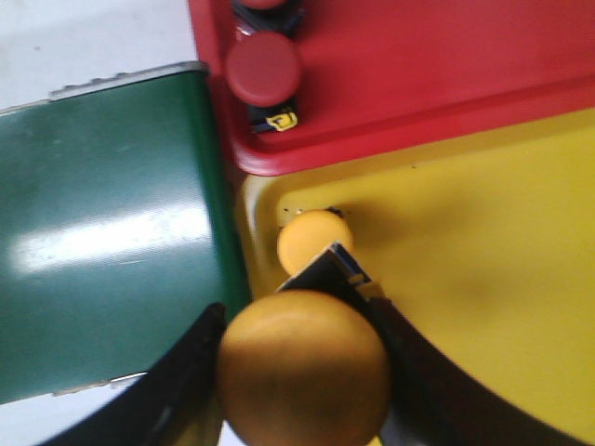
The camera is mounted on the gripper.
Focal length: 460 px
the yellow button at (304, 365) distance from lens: 0.09 metres.
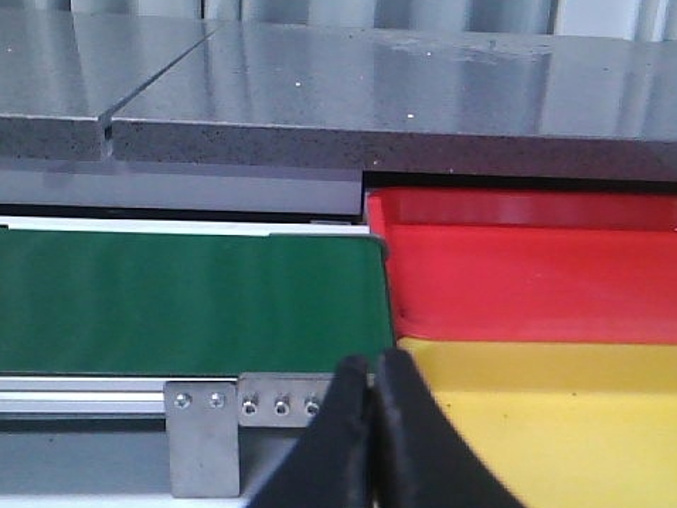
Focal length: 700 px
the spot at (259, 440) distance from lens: 0.39 metres.
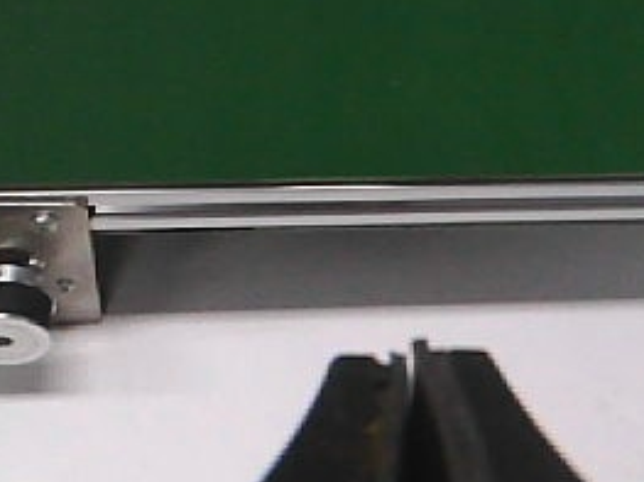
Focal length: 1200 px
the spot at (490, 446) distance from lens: 0.10 metres.
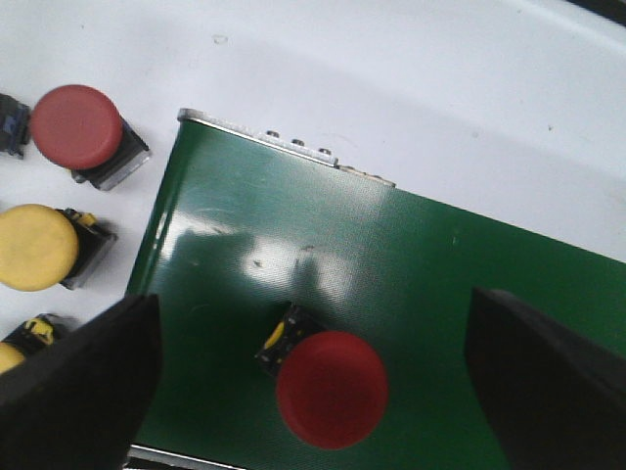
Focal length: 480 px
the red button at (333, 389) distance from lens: 0.16 metres.
